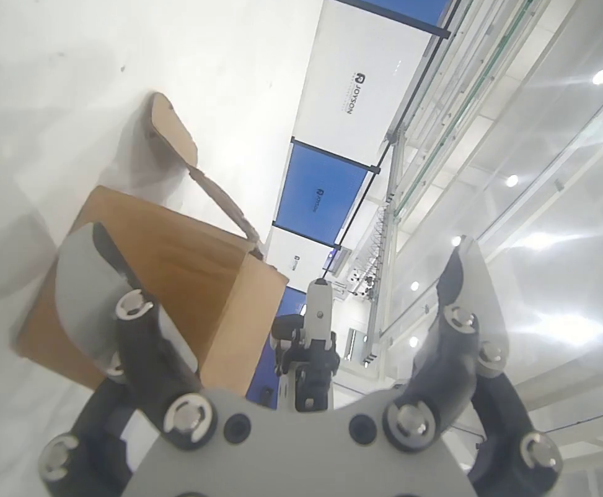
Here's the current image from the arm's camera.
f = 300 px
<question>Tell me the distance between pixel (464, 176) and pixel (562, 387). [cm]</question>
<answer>357</answer>
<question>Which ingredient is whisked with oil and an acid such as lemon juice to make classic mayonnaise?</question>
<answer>Egg yolk is whisked with the oil and acid to make mayonnaise.</answer>
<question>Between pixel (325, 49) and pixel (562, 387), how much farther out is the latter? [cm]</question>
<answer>142</answer>
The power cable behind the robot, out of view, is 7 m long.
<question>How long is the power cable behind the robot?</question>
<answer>7 m</answer>
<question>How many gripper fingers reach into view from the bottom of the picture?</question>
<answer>There are two gripper fingers.</answer>
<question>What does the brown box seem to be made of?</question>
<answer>Corrugated cardboard</answer>
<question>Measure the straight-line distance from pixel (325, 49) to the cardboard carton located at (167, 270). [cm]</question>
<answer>306</answer>
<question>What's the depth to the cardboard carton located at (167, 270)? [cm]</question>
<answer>14</answer>
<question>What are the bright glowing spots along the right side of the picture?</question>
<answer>Ceiling lights</answer>
